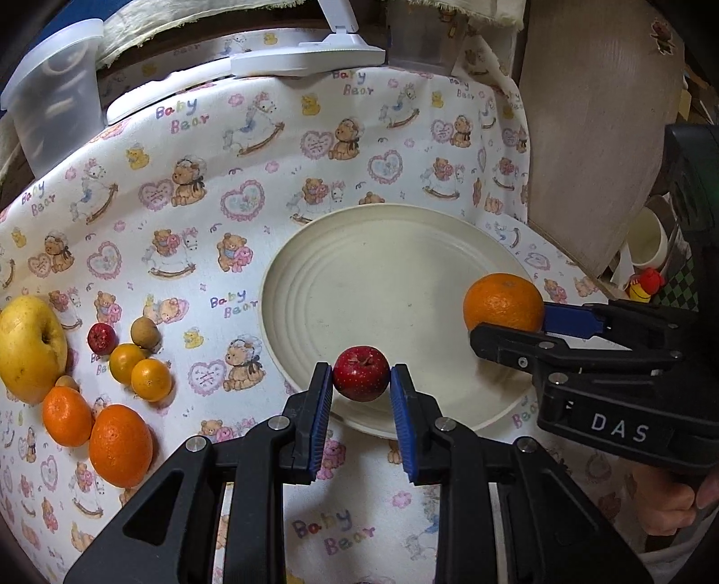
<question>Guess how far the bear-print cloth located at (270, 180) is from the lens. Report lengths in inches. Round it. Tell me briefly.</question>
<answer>Approximately 8 in.</answer>
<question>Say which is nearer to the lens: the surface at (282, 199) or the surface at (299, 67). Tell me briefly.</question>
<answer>Going with the surface at (299, 67).</answer>
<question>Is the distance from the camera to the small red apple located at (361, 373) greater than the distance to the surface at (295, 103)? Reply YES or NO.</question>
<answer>NO.</answer>
